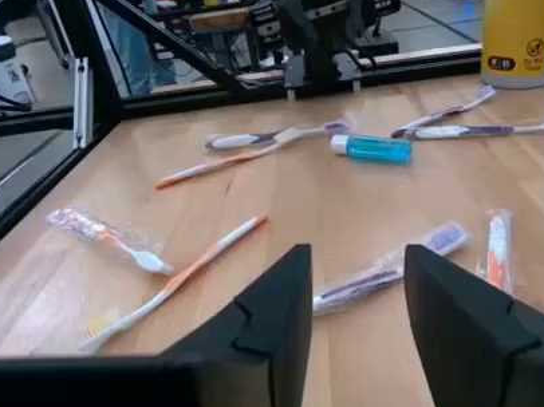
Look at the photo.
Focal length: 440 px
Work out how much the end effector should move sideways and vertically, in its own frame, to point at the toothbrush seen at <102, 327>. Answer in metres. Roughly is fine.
Shift 0.17m to the left and 0.15m down.

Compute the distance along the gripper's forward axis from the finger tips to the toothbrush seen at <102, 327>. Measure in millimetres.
Estimated 159mm.

